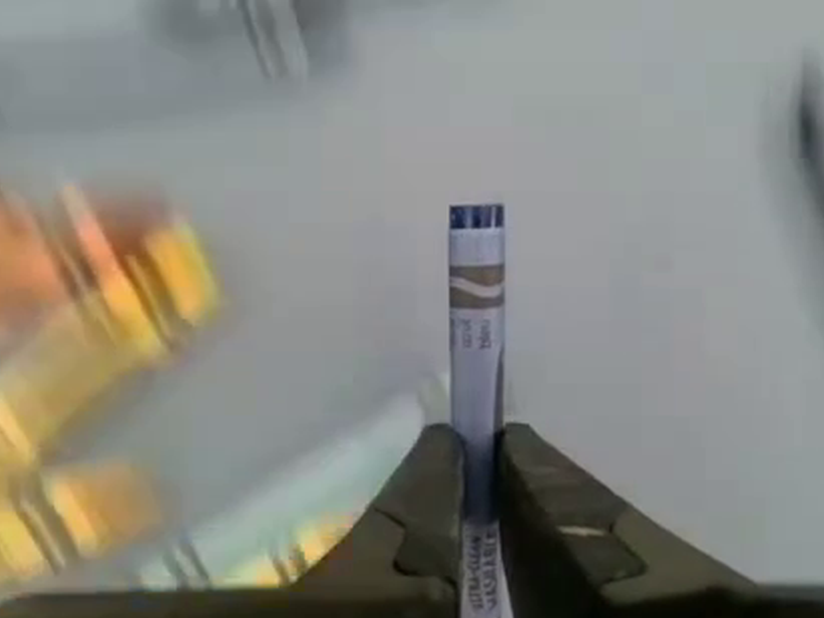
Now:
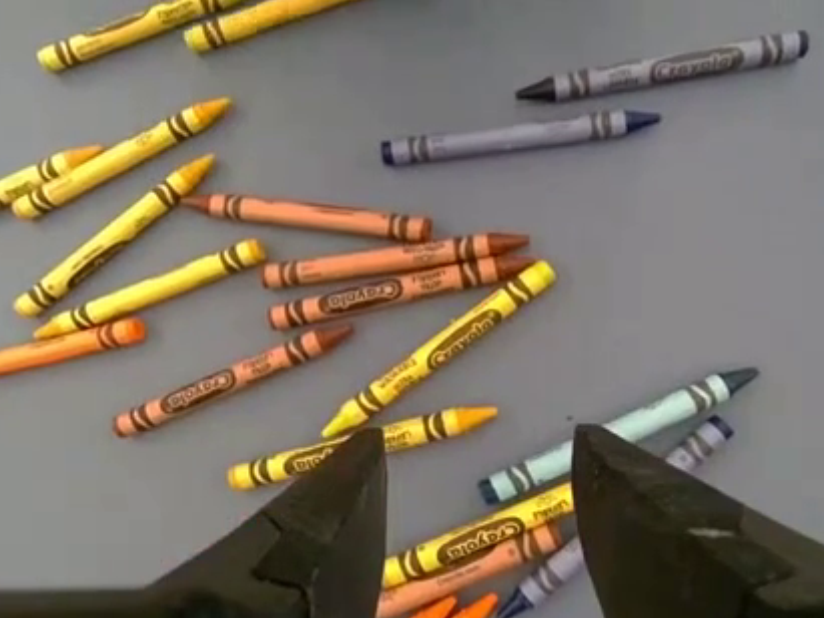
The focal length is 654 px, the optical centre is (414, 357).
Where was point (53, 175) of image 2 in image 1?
out of view
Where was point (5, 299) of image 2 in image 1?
out of view
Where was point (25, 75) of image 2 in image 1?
out of view
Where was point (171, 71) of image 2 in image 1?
out of view
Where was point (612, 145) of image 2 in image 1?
[304, 78]
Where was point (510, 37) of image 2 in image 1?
out of view
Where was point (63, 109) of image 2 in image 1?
out of view
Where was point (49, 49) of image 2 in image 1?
out of view
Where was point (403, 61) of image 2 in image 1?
out of view
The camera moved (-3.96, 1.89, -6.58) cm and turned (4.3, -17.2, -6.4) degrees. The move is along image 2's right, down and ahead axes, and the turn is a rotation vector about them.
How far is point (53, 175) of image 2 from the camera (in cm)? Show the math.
Match in image 1: out of view, so can't triangulate
Depth by eye: about 24.5 cm
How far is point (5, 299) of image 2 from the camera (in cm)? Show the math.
Match in image 1: out of view, so can't triangulate
Depth by eye: about 24.8 cm
